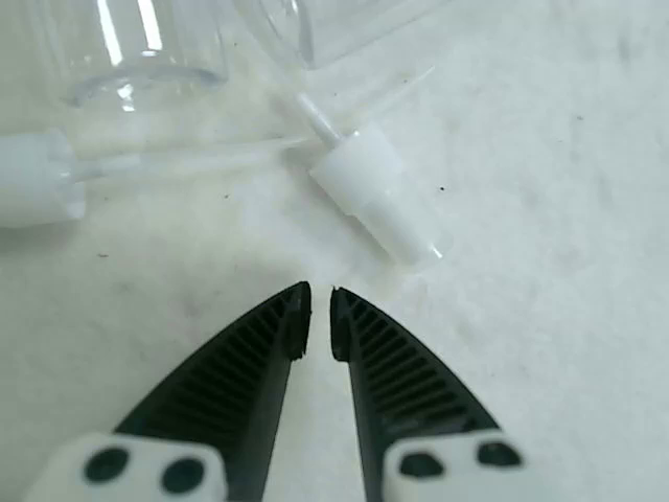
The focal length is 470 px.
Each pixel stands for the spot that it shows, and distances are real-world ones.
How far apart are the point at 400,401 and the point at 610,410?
0.122 m

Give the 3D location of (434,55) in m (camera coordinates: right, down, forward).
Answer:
(0.031, -0.065, 0.158)

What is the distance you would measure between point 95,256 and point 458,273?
109 mm

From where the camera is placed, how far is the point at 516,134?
0.527 ft

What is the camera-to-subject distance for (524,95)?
16.3 cm

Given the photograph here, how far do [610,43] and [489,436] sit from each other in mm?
158

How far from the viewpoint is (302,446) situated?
5.58 inches

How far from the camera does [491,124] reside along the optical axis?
159 millimetres

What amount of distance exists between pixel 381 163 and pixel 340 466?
9.2 centimetres

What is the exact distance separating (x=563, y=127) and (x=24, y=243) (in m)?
0.173

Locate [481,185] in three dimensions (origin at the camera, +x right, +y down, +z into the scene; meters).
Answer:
(0.046, -0.022, 0.156)

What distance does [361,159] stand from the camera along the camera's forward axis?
0.130 metres

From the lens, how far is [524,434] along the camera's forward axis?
0.160 m

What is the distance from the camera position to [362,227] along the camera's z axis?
0.146 meters

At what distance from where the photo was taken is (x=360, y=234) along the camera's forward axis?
0.480 ft

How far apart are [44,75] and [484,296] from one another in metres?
0.149

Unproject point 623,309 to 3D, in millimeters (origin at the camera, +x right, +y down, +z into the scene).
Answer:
(102, 21, 172)

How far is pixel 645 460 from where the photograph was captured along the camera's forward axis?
0.174 m
